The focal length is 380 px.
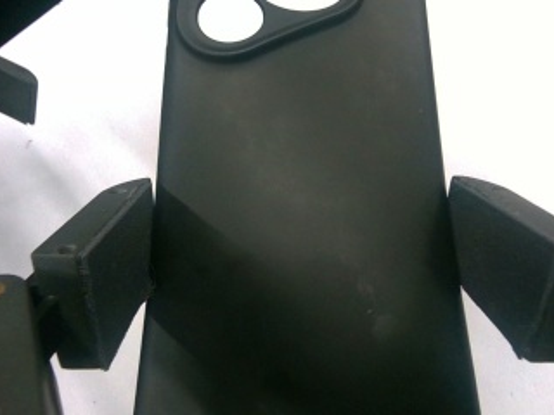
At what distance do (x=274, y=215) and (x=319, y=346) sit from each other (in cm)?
3.6

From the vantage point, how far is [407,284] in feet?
0.319

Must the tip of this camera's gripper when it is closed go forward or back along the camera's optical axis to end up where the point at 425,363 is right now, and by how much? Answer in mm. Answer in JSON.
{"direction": "back", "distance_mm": 20}

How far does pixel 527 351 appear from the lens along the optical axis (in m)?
0.076

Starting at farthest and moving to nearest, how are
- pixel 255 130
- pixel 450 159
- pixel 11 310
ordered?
pixel 450 159, pixel 255 130, pixel 11 310

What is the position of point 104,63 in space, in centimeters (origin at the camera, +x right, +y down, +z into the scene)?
(-15.3, -12.9, 33.1)

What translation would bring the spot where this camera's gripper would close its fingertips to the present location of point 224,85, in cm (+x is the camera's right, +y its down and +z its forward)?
(-2.5, -4.6, 0.9)

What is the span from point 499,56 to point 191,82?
0.690ft

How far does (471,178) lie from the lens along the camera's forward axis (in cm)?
9.9

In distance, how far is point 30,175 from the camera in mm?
286

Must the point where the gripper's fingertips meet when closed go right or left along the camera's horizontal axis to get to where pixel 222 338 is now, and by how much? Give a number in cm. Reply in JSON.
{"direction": "left", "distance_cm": 2.2}

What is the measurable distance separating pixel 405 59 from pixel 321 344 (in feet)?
0.299

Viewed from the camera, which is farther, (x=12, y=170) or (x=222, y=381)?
(x=12, y=170)

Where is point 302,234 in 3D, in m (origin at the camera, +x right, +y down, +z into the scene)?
(0.007, 0.007, 0.101)

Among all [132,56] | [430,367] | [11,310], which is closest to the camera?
[11,310]

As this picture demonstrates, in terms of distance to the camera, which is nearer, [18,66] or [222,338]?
[222,338]

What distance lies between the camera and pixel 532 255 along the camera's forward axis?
7.3 cm

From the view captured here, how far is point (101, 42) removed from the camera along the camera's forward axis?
34.7 centimetres

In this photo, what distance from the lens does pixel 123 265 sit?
82 millimetres

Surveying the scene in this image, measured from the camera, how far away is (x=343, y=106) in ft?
0.376

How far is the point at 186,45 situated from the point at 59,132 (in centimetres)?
22.6

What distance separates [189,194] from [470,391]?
0.089m

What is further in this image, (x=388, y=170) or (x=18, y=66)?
(x=18, y=66)

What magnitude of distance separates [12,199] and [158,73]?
14.8 centimetres

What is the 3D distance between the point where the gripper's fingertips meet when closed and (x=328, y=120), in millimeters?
34

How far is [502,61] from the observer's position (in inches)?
9.25

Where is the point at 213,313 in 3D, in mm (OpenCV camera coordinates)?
(-16, 28, 98)
